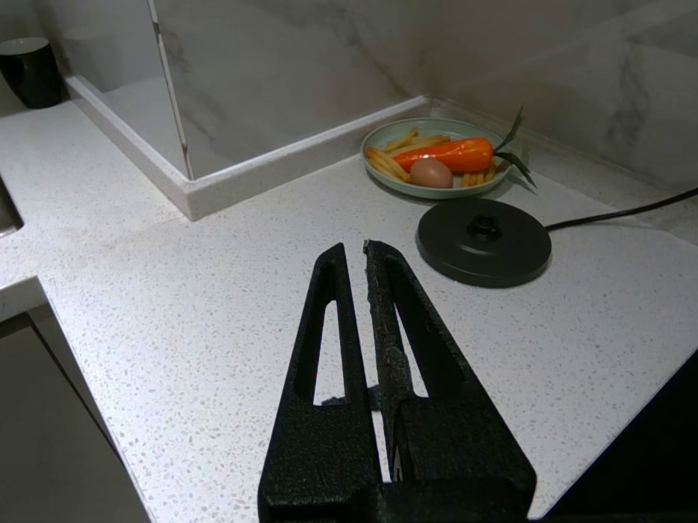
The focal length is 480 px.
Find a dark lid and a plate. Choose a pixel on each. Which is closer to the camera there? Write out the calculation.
Dark lid: at (484, 243), depth ≈ 50.0 cm
Plate: at (431, 125), depth ≈ 69.2 cm
Comparison: 50.0 < 69.2
Answer: dark lid
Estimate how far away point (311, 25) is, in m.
0.556
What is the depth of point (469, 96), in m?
0.694
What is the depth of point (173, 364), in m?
0.418
